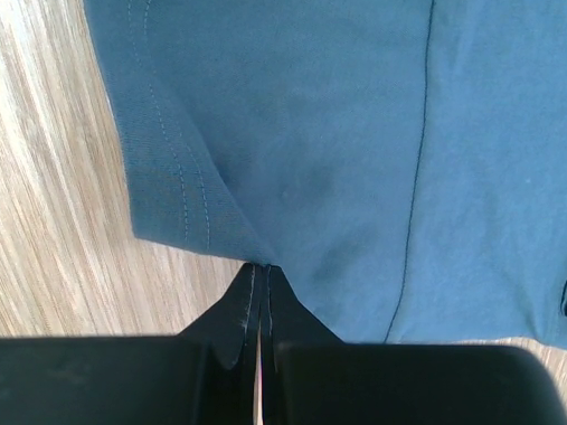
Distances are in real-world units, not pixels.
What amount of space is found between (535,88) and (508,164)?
0.125ft

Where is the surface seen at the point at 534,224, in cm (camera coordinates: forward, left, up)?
(25.4, -14.4, -0.7)

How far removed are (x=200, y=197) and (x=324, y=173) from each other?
0.185ft

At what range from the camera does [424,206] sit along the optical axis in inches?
8.68

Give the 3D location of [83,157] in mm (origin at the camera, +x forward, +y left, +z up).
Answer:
(158, 73, 20)

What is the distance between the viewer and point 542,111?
22.0cm

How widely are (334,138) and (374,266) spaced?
2.87 inches

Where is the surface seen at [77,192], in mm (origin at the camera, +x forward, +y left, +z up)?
(163, 78, 7)

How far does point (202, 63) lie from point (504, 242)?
195mm

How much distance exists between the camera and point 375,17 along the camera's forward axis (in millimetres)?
170

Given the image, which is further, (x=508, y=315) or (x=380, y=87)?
(x=508, y=315)

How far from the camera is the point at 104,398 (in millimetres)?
31

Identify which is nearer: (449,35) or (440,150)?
(449,35)

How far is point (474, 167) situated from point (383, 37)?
8.6 centimetres

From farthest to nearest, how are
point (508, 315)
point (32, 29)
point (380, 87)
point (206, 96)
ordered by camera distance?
point (508, 315) → point (380, 87) → point (206, 96) → point (32, 29)

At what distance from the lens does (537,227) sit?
25.6 cm

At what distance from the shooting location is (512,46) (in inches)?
7.78

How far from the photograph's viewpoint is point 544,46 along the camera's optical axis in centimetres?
20.3

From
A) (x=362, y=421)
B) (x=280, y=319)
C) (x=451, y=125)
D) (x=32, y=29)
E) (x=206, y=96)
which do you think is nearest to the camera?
(x=362, y=421)

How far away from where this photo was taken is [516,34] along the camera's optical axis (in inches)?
7.71

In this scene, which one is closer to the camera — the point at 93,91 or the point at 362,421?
the point at 362,421

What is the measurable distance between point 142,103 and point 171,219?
0.148 ft

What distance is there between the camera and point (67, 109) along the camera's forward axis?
14.9 centimetres
